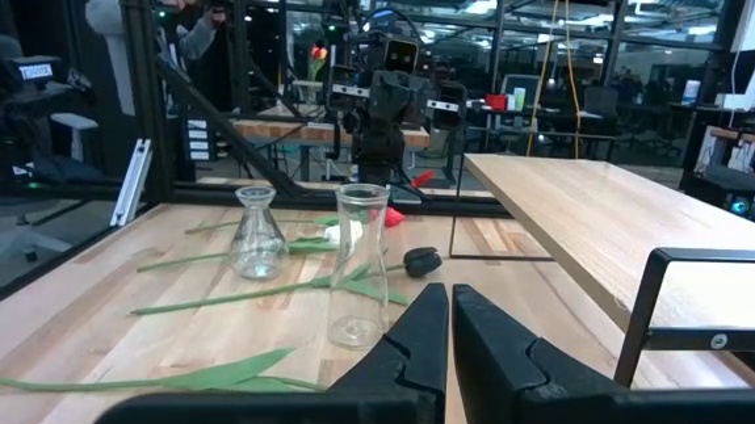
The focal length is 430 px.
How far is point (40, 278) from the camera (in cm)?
45.8
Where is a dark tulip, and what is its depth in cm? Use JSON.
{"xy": [422, 260], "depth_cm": 52.0}
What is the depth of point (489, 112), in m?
3.76
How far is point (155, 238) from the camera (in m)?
0.58
